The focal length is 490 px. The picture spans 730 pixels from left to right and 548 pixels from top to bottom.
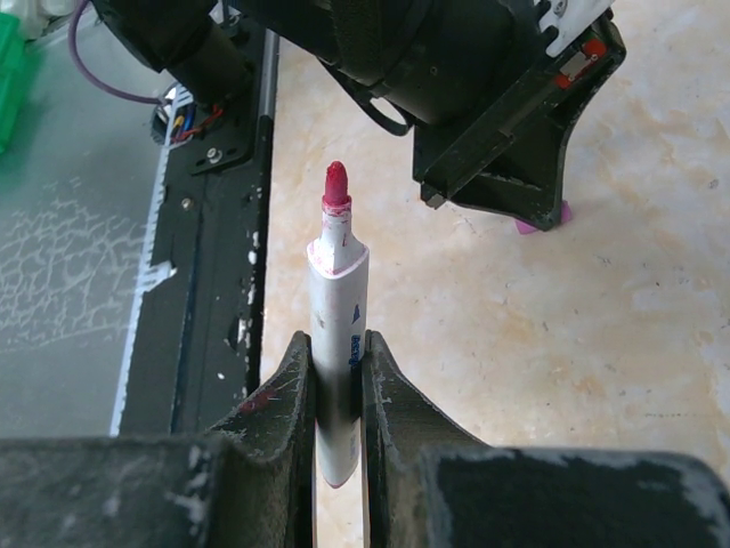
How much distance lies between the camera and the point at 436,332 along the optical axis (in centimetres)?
30.1

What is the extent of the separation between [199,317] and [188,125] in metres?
0.21

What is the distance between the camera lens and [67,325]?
44.9 centimetres

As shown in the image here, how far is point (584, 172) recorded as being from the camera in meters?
0.30

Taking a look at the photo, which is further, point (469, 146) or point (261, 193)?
point (261, 193)

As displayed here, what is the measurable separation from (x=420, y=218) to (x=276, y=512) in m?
0.30

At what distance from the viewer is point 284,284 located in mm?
366

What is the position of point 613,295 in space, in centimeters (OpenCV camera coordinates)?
(13.3, 1.1, 26.5)

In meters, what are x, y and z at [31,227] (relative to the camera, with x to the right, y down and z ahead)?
(-0.374, -0.052, 0.543)

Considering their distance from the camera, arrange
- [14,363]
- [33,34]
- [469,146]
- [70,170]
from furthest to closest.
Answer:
[33,34]
[70,170]
[14,363]
[469,146]

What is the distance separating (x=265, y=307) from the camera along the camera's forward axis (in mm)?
366

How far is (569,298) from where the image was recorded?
0.900 ft

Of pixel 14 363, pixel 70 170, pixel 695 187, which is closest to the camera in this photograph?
pixel 695 187

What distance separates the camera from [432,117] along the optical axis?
21.5 cm

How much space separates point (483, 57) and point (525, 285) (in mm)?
140

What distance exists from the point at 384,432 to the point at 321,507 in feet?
0.06

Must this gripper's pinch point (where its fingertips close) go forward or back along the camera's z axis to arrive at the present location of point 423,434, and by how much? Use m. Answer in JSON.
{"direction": "back", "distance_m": 0.071}

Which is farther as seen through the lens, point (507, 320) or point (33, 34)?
point (33, 34)

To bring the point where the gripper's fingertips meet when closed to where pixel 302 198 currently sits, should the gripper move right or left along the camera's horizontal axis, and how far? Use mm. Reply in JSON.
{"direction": "left", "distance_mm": 43}

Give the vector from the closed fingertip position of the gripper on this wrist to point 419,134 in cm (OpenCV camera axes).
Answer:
(3.2, -8.8, 8.9)

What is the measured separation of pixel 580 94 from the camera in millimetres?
202

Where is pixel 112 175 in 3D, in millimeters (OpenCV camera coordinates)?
(-266, -104, 514)

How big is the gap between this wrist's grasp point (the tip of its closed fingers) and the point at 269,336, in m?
0.22

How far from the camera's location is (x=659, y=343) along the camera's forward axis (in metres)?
0.25

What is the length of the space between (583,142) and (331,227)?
0.27 meters

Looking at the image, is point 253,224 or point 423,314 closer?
point 423,314

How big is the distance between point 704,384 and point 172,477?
267 millimetres
